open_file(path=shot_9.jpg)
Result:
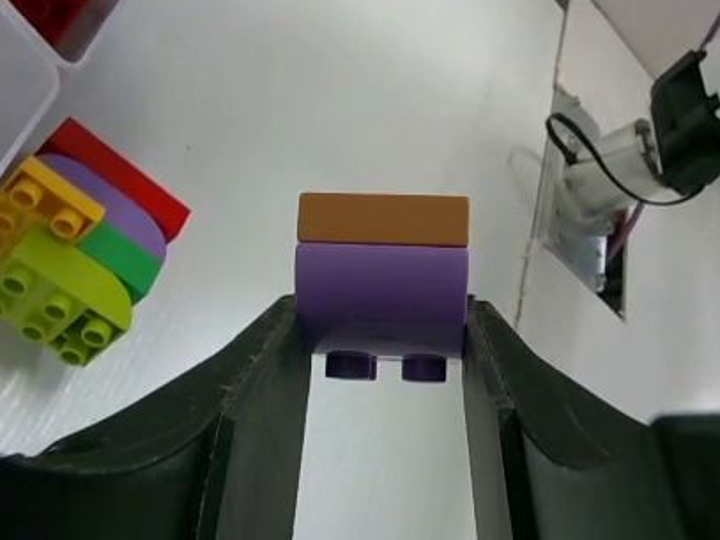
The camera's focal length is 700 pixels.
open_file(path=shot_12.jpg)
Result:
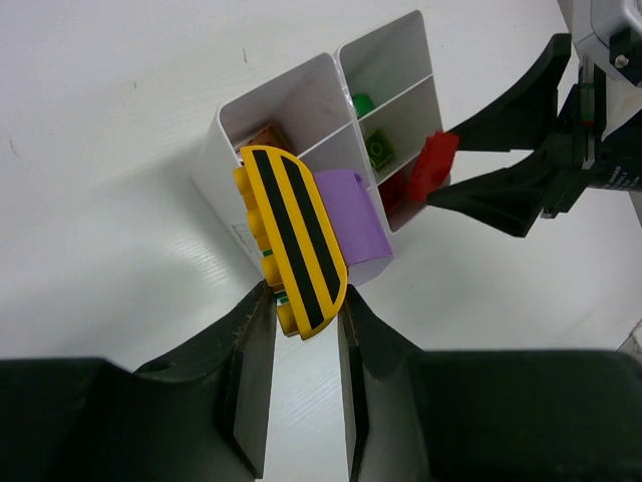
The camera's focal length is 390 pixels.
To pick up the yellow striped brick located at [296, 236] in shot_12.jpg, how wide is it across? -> I'd say 0.023 meters.
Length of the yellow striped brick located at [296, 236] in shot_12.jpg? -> Approximately 0.059 meters.
